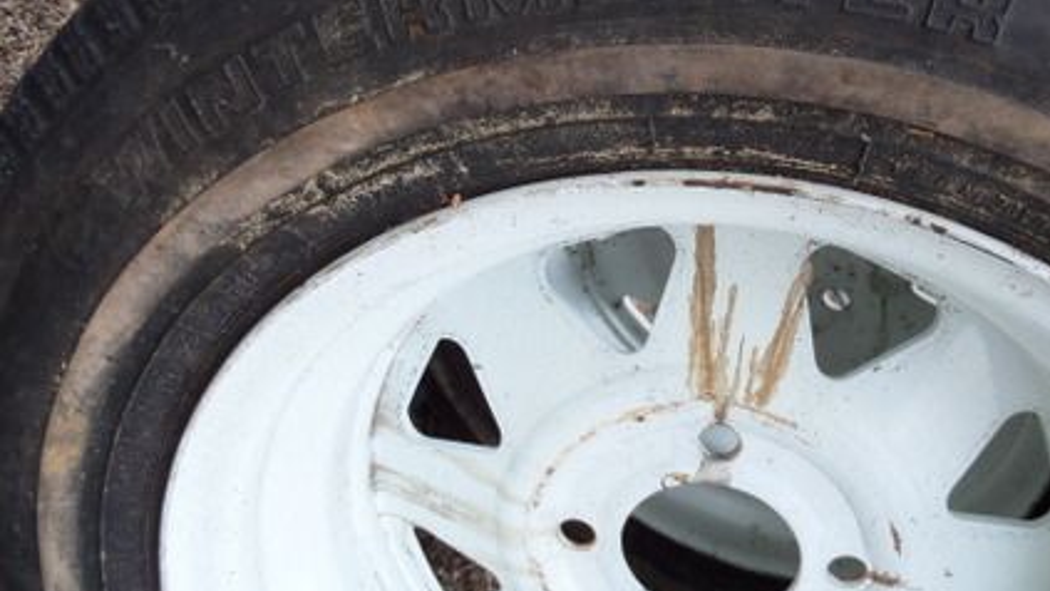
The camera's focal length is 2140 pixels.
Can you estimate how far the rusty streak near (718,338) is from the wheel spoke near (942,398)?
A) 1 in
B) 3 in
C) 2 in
B
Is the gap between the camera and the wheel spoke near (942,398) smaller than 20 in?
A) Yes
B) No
B
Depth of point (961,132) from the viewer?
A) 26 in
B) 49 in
A
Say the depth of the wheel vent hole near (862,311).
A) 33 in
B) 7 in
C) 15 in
A
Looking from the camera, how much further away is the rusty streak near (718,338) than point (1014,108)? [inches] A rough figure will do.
5 in
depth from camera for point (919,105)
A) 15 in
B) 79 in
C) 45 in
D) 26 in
D
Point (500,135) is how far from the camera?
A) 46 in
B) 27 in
B
